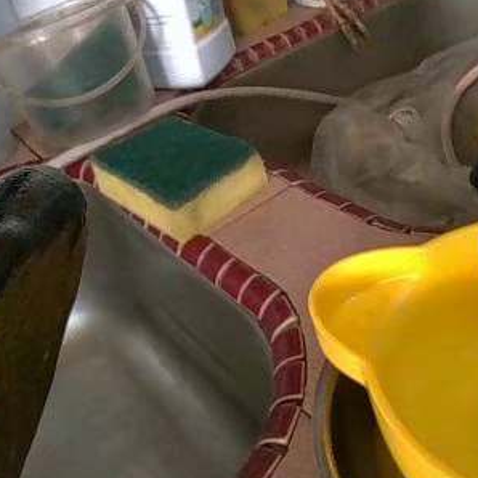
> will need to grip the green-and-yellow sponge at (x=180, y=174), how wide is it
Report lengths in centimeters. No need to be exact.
8
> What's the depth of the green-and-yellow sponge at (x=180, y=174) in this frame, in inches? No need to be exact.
15
